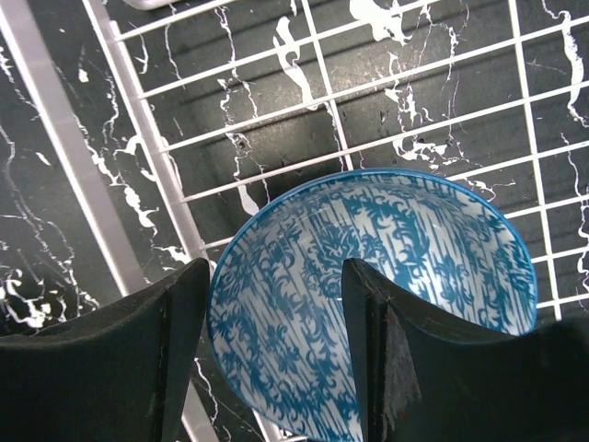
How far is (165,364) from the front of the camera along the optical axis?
3.71 inches

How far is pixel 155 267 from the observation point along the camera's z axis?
24.3cm

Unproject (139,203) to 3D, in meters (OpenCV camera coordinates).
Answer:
(-0.100, -0.013, 0.231)

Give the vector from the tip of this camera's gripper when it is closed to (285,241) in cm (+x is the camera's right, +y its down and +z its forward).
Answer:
(0.4, -0.9, 1.2)

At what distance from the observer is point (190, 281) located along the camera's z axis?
0.391ft

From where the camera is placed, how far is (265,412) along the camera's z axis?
14.5 centimetres

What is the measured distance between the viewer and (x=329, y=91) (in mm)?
206

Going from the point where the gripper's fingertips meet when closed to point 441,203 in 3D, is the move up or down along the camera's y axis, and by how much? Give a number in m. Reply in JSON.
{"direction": "up", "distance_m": 0.024}

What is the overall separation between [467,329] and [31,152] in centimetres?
26.2

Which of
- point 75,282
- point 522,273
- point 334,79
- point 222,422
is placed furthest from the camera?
point 222,422

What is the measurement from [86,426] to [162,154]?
183mm

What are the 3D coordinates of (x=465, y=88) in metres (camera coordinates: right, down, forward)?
(0.095, -0.076, 0.201)

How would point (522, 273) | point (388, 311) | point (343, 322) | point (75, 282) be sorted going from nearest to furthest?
point (388, 311)
point (522, 273)
point (343, 322)
point (75, 282)

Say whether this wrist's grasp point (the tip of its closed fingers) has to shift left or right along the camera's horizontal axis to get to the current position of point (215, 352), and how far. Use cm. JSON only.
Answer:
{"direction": "left", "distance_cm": 2.2}

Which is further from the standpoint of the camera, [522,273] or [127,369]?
[522,273]

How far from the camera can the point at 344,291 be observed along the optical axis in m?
0.145

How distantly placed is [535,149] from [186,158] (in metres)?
0.207

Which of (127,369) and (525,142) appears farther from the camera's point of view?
(525,142)

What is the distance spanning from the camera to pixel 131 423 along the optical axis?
2.96 inches

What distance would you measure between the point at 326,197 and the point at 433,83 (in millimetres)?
109

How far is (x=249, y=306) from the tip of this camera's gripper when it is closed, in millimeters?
23

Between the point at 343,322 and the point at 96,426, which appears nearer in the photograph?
the point at 96,426

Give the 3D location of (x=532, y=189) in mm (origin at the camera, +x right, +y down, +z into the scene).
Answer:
(142, -21, 214)

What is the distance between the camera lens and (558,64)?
19.5 cm

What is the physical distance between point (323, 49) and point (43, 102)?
143 millimetres

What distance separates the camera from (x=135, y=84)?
21.2 centimetres
